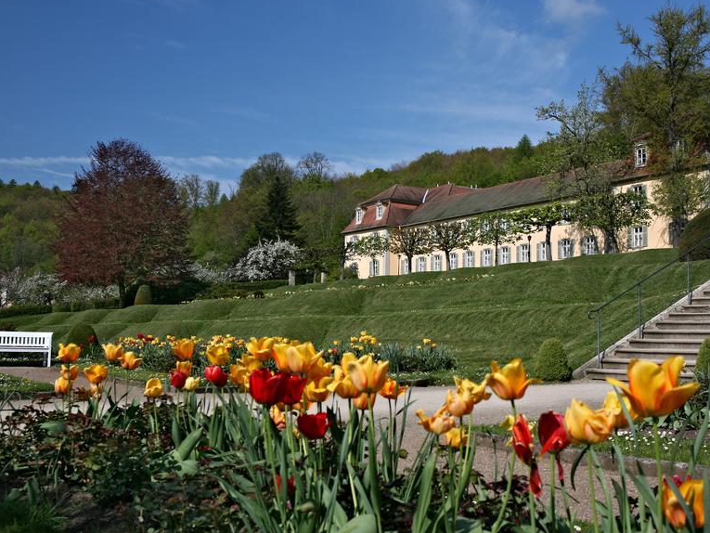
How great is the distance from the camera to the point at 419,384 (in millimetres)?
11757

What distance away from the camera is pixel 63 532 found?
3.48 meters

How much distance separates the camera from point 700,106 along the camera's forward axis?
35602mm

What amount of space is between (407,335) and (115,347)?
1576cm

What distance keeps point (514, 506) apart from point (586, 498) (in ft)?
6.44

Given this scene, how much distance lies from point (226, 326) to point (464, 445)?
21583mm

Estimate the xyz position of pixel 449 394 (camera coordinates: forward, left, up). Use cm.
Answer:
(239, -34, -45)

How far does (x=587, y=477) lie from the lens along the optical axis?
4722 millimetres

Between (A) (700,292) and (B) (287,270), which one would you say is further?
(B) (287,270)

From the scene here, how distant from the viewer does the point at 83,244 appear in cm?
4076

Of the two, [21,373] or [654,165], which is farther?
[654,165]

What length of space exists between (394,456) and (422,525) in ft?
2.34

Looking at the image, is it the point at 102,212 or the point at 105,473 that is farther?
the point at 102,212

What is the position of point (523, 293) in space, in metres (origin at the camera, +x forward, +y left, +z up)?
(23.45, -5.88, -0.96)

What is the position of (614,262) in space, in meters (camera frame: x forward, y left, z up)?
(27.12, -10.54, 0.17)

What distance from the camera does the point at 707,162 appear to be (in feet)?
116

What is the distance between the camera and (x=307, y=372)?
8.68 ft

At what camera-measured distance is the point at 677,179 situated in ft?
110

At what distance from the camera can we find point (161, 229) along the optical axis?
42379 mm

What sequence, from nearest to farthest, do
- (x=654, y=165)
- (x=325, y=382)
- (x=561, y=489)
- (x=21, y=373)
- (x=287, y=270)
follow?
(x=561, y=489)
(x=325, y=382)
(x=21, y=373)
(x=654, y=165)
(x=287, y=270)

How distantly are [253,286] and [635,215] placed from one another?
84.5ft

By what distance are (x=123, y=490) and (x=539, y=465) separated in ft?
10.1

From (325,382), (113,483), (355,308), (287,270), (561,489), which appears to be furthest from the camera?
(287,270)
